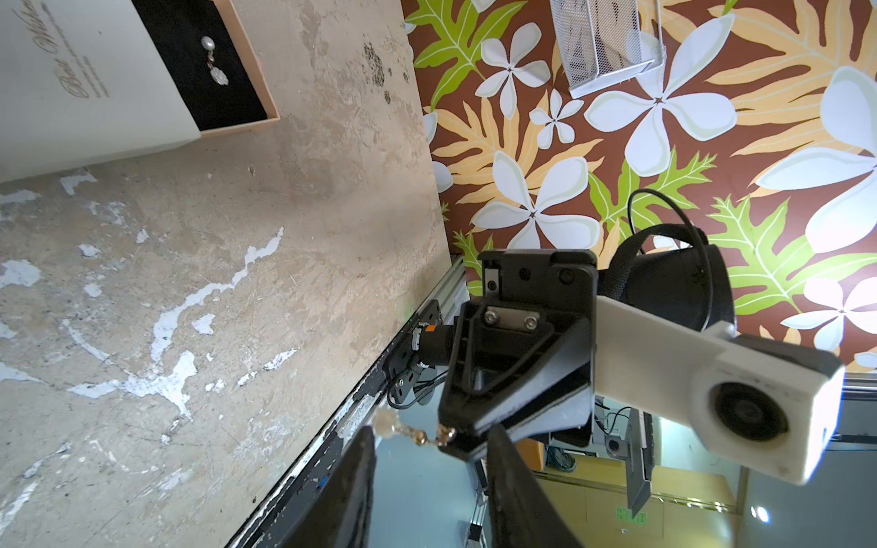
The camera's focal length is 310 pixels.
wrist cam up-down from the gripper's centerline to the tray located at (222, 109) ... Up: 8.5cm
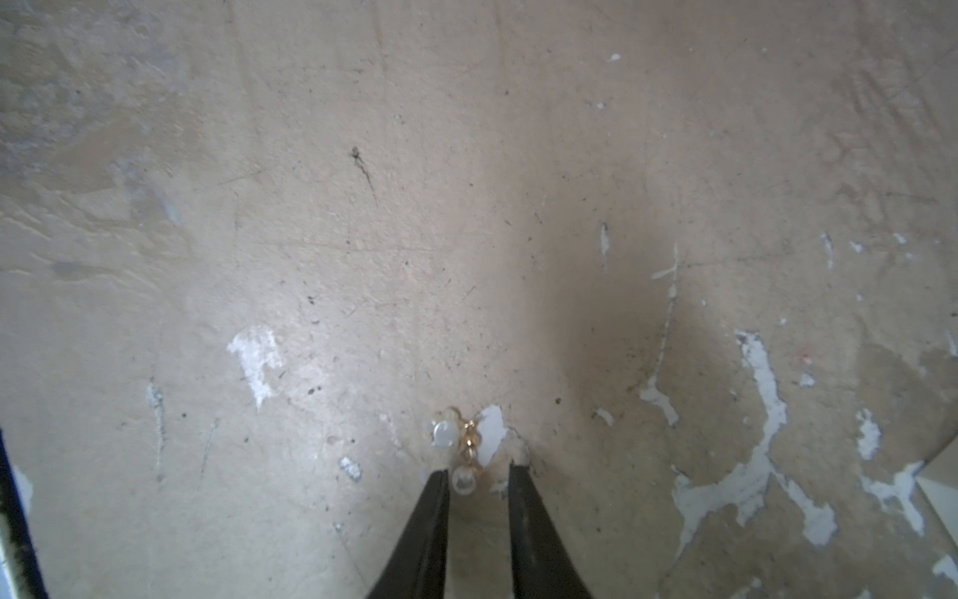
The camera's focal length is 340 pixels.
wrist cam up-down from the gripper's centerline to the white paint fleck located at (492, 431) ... Up: 0.5cm
